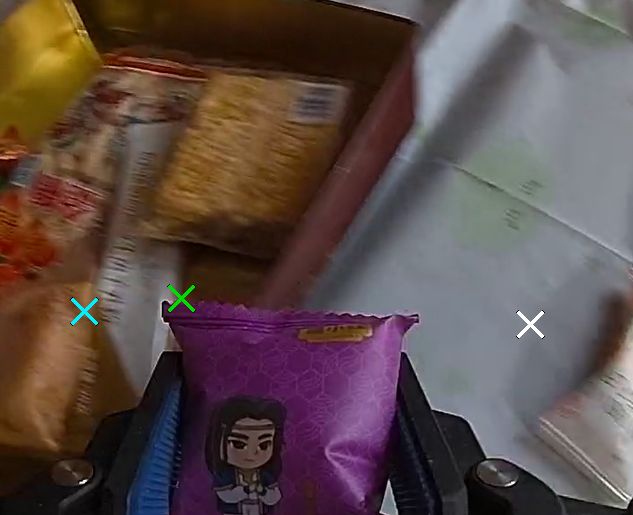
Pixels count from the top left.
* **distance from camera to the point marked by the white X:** 8.6 inches
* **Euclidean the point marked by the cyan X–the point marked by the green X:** 1.7 inches
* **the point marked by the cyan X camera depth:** 8.4 inches
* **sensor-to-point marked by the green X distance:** 9.1 inches
